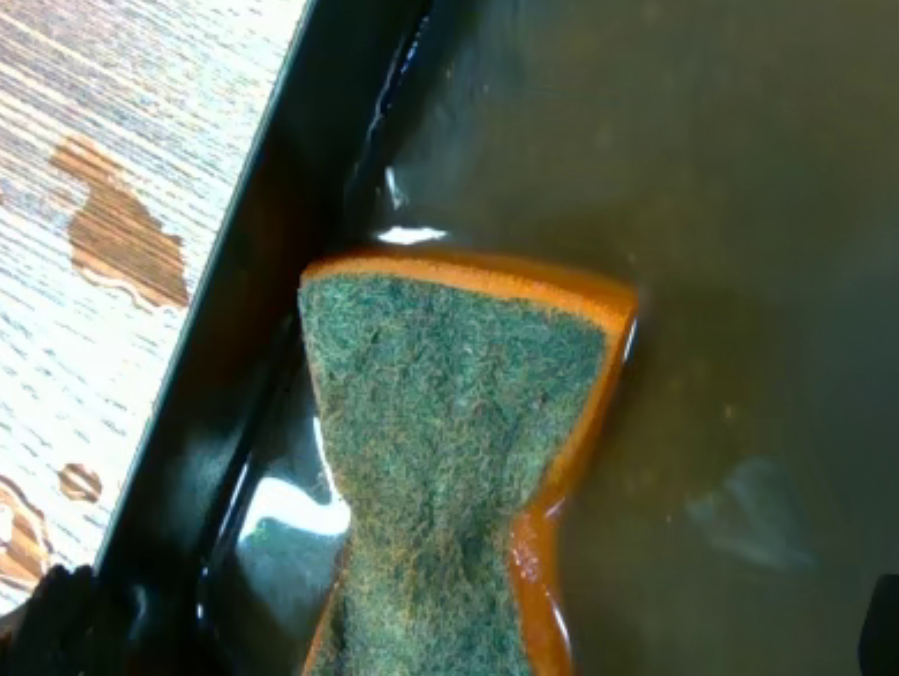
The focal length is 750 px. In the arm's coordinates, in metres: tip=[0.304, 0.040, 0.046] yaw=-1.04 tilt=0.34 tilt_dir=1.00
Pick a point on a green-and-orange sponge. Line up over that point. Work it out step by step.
Green-and-orange sponge: pixel (457, 492)
Where the gripper would land: (530, 485)
Offset right in the image ≈ -0.008 m
Offset up in the image ≈ 0.007 m
Image right, in the arm's axes = (cos(yaw), sin(yaw)) = (cos(-1.04), sin(-1.04)) = (0.506, -0.862)
Image up, in the arm's axes = (-sin(yaw), cos(yaw)) = (0.862, 0.506)
Move = offset right · image right + offset up · image up = -0.008 · (0.506, -0.862) + 0.007 · (0.862, 0.506) = (0.002, 0.010) m
New position = tip + move = (0.304, 0.040) + (0.002, 0.010) = (0.306, 0.050) m
Length of the move = √(0.002² + 0.010²) = 0.010 m
Lined up before the move (within 0.02 m)? 0.010 < 0.02, so yes
